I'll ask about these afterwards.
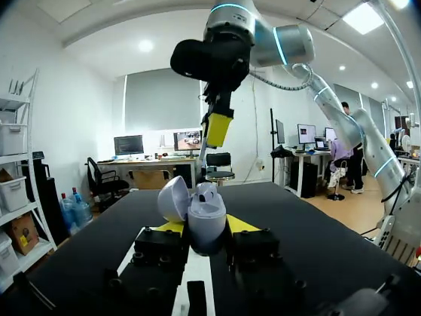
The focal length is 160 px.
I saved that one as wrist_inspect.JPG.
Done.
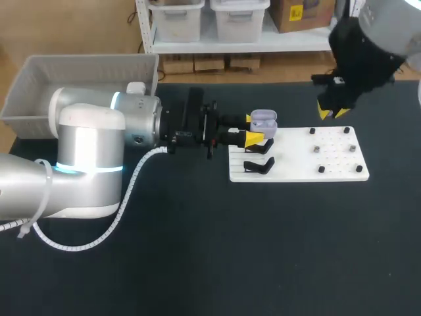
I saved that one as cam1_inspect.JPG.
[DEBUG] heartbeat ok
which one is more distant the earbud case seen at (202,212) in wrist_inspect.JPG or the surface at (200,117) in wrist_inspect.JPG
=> The surface at (200,117) in wrist_inspect.JPG
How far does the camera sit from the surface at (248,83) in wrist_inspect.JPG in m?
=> 2.82 m
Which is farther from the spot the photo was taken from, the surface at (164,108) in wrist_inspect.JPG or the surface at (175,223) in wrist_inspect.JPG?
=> The surface at (164,108) in wrist_inspect.JPG
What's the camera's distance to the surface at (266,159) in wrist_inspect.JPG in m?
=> 2.94 m
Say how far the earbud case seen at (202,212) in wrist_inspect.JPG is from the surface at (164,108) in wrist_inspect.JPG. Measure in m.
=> 2.98 m
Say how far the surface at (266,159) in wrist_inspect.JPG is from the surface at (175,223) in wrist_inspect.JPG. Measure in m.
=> 3.05 m
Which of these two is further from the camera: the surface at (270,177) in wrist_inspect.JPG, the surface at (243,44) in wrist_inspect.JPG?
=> The surface at (270,177) in wrist_inspect.JPG
